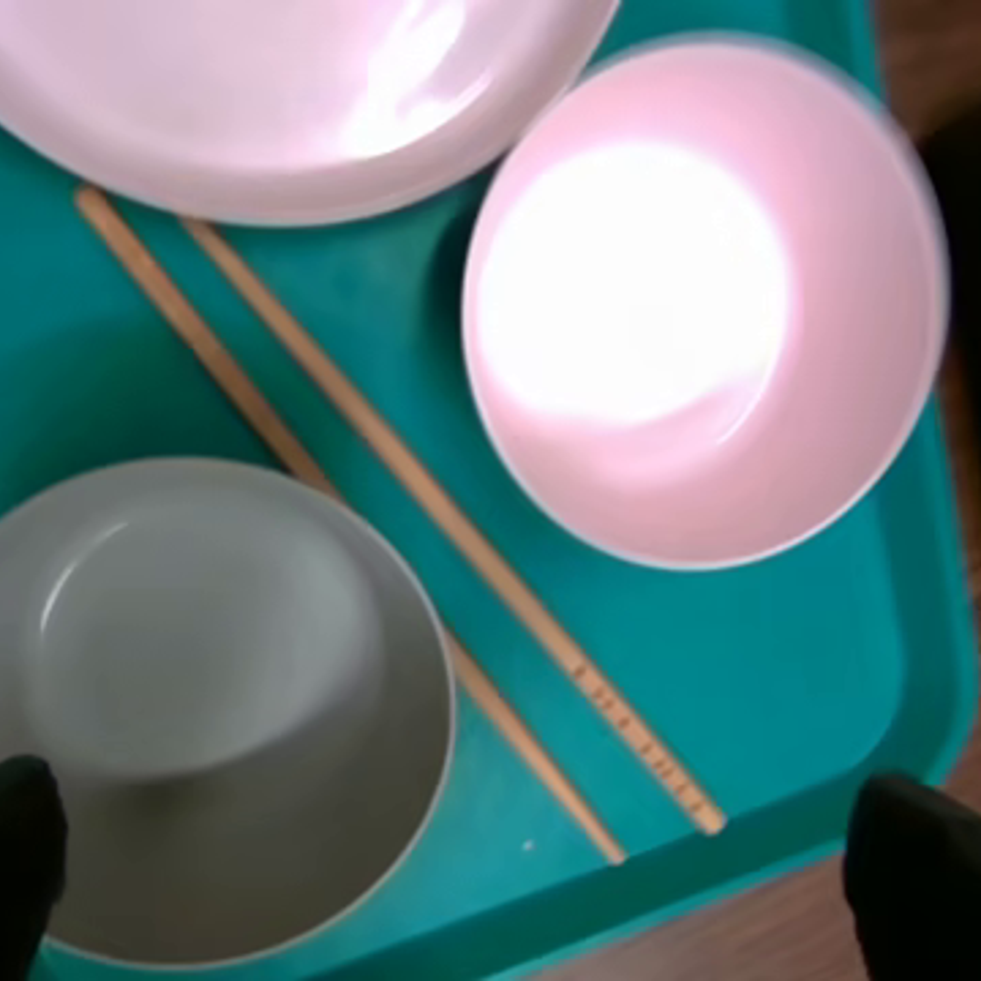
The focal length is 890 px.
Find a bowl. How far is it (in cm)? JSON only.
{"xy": [178, 639], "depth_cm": 24.0}
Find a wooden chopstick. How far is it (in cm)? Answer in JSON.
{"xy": [107, 222], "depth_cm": 22.0}
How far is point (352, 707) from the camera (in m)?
0.246
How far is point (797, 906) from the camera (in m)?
0.293
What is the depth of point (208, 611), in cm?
24.0
